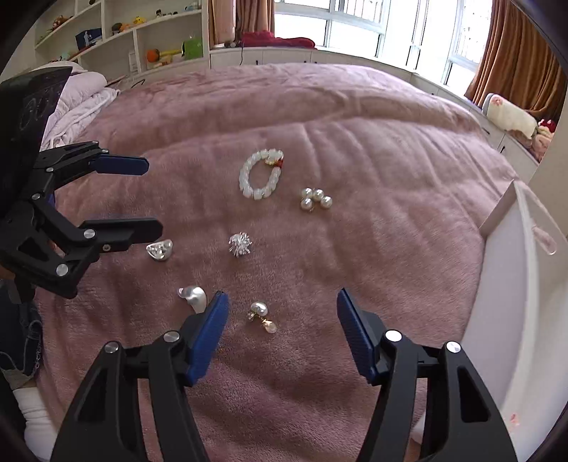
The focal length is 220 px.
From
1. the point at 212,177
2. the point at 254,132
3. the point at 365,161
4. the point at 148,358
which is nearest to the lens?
the point at 148,358

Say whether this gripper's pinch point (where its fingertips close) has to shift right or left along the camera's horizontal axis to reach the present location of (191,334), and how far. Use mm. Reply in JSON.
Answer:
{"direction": "left", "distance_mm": 40}

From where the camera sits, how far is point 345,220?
208mm

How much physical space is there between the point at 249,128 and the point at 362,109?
22.8 centimetres

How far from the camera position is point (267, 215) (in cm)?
21.2

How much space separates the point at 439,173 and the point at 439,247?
0.15m

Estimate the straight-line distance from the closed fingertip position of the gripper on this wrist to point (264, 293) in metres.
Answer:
0.05

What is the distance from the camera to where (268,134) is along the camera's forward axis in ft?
0.92

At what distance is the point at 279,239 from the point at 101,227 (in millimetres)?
145

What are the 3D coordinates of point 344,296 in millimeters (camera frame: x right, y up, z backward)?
(31, -30, -106)

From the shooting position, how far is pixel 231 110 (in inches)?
12.16

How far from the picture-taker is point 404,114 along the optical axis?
1.210ft

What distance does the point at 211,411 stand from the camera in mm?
117

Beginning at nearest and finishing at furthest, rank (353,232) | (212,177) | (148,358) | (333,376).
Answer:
(148,358)
(333,376)
(353,232)
(212,177)

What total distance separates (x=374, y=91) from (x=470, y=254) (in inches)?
15.74

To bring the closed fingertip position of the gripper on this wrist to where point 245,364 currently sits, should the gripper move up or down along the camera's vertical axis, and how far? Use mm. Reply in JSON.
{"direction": "down", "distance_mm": 59}

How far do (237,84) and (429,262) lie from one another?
660 mm

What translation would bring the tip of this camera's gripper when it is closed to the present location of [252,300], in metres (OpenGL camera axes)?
(-0.026, -0.014, -0.038)

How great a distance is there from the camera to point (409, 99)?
38.9 cm

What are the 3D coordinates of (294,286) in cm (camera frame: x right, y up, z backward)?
(0.8, -4.0, -17.4)

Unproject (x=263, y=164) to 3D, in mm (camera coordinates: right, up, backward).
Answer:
(-24, 84, -245)

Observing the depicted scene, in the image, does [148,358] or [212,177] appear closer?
[148,358]

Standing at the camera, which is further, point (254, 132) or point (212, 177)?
point (254, 132)

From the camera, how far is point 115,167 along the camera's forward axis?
0.15m

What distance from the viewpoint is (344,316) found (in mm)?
103

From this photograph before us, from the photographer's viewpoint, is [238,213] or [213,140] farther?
[213,140]

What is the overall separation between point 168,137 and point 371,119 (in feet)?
1.15
